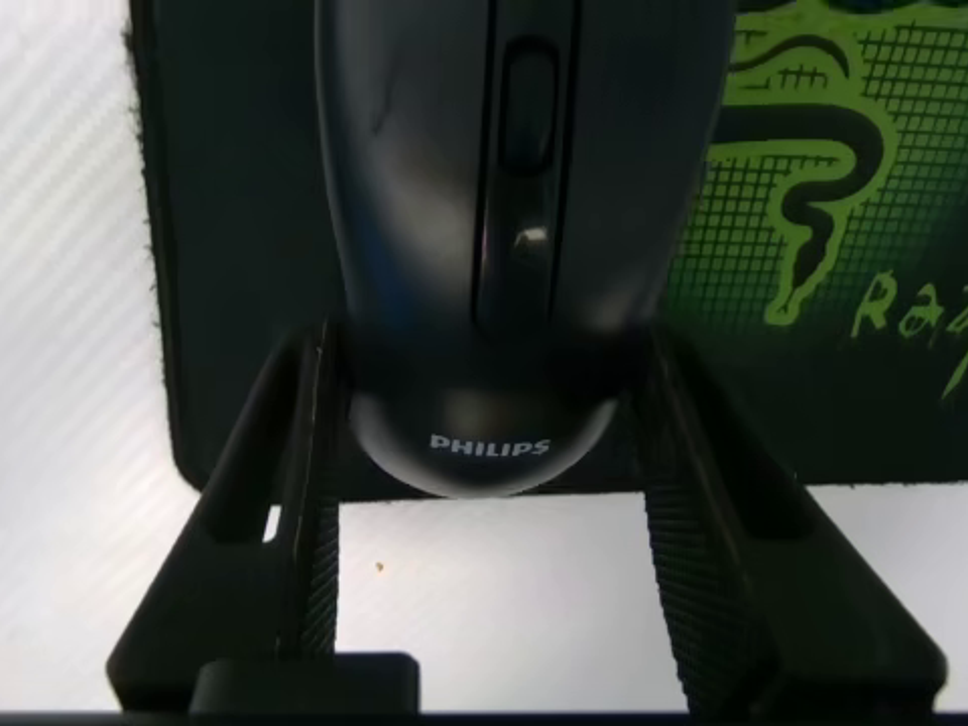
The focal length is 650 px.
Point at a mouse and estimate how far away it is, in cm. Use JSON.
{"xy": [515, 111], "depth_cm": 8.5}
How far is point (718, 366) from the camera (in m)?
0.180
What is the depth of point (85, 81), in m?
0.132
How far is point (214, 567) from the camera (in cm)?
7.6
